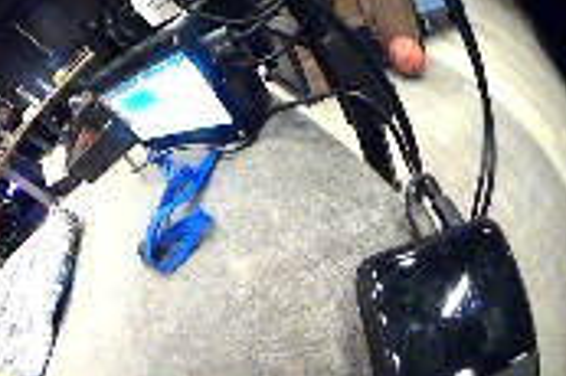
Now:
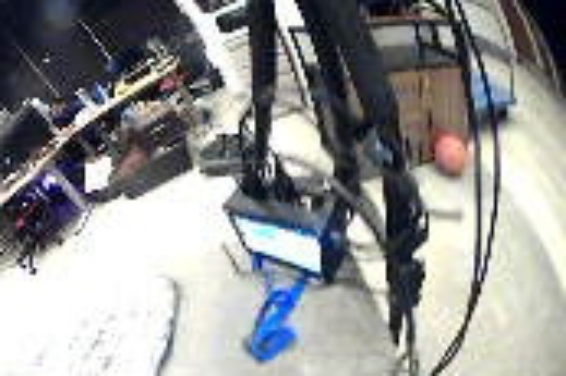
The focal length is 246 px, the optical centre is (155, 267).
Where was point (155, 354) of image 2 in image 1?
[51, 304]
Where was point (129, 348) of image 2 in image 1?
[30, 305]
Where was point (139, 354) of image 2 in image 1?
[38, 309]
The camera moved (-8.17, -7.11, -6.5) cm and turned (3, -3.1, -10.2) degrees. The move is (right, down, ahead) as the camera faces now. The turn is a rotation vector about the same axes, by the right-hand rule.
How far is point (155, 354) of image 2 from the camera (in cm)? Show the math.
In image 1: (51, 304)
Lens distortion: small
Without the rotation = (51, 304) rotated by (-3, 3.1, 10.2) degrees = (60, 299)
Shift in x = 60 - 155 = -95 px
Pixels from centre = 60 - 155 = -95 px
Depth = (focal length · move right - pixels from centre · move ahead) / shift = (246 · (-8.17) - (-95) · (-6.5)) / (-95) = (-2009.82 - 617.5) / (-95) = -2627.32 / (-95) = 27.7 cm
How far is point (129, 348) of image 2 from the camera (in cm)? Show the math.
In image 1: (30, 305)
Lens distortion: too large to triangulate
Depth by eye ≈ 29.0 cm
